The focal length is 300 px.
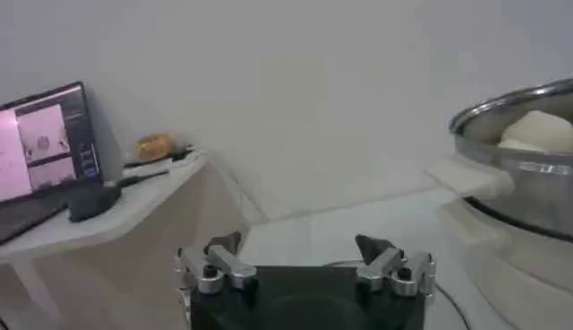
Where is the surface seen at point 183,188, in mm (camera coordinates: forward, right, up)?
(736, -260, -49)

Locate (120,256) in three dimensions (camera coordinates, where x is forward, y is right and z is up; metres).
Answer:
(0.813, -0.462, -0.241)

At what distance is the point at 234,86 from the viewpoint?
2.154ft

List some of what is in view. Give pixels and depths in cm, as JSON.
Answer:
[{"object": "laptop", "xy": [44, 143], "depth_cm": 70.2}, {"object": "steamer", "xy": [501, 112], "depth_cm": 40.2}]

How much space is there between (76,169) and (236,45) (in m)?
0.472

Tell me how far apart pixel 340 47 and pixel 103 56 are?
1.756ft

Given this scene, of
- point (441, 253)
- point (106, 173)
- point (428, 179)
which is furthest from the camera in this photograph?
point (106, 173)

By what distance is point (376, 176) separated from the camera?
2.229 ft

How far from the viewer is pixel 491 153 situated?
0.878ft

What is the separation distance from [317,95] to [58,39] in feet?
1.987

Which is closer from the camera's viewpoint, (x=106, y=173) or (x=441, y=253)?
(x=441, y=253)

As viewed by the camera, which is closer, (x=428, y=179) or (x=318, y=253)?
(x=318, y=253)

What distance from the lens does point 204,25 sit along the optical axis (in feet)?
2.056

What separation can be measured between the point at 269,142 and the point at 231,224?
23.7cm

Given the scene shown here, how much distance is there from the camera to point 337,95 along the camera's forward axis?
25.05 inches

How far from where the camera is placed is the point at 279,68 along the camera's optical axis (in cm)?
63.4

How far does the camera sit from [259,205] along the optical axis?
0.731m

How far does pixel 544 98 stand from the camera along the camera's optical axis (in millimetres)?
397
